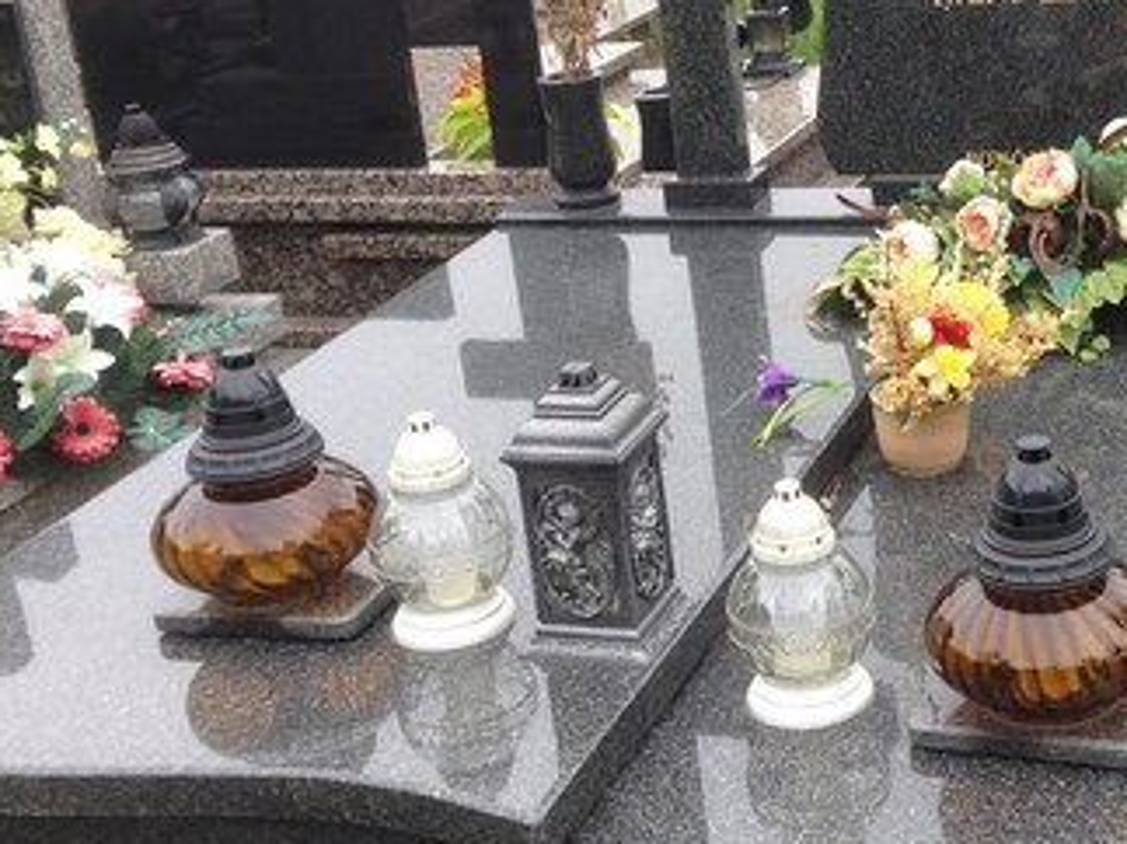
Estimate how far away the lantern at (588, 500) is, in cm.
232.0
